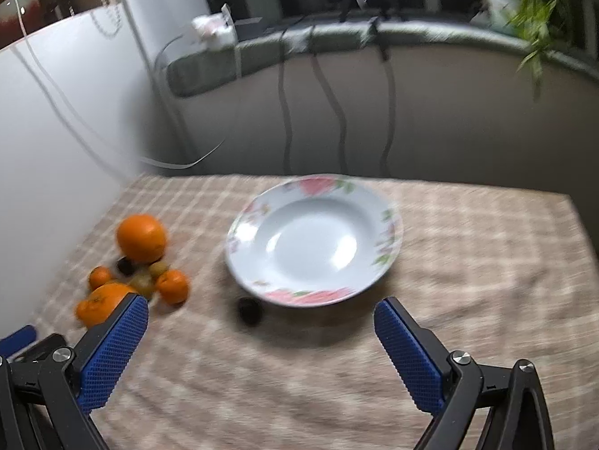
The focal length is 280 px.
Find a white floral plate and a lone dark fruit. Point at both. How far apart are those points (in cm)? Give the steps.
White floral plate: pixel (314, 245), depth ≈ 29.4 cm
Lone dark fruit: pixel (249, 310), depth ≈ 24.8 cm
Gap in the image plane ≈ 9.0 cm
Depth gap = 29.4 − 24.8 = 4.6 cm
Total distance = √(gap in the image plane² + depth gap²) = √(9.0² + 4.6²) = 10.1 cm
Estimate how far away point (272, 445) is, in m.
0.16
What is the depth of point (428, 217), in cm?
28.1
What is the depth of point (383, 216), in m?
0.27
